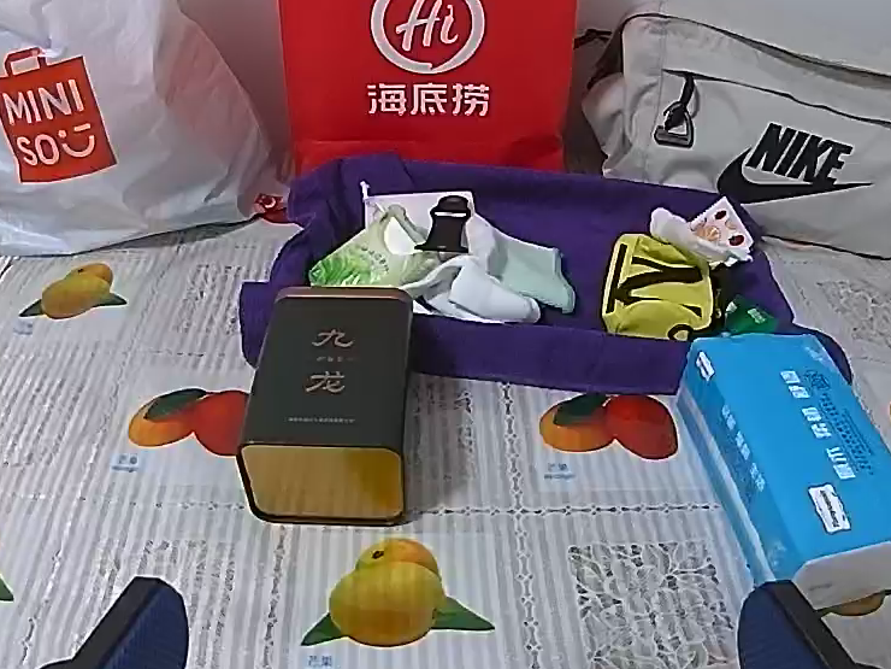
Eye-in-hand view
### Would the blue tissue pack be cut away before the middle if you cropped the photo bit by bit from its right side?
yes

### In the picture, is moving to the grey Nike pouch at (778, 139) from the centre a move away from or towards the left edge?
away from

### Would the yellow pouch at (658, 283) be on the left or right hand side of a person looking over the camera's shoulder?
right

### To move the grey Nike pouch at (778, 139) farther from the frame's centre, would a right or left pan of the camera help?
left

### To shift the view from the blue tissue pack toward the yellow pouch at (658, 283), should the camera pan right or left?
left

